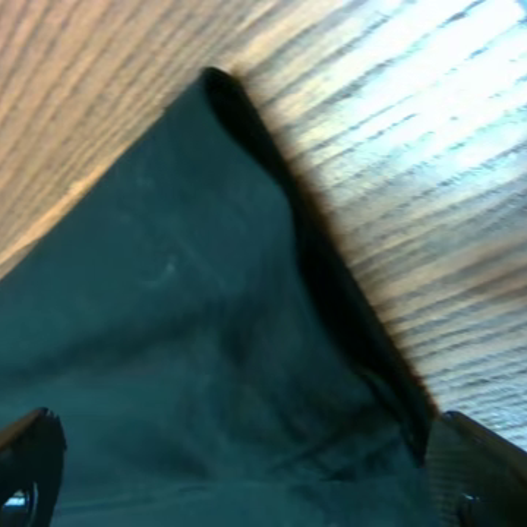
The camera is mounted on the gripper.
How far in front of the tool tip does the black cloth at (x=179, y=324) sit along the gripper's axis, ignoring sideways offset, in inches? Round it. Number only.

3

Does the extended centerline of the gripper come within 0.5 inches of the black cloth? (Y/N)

N

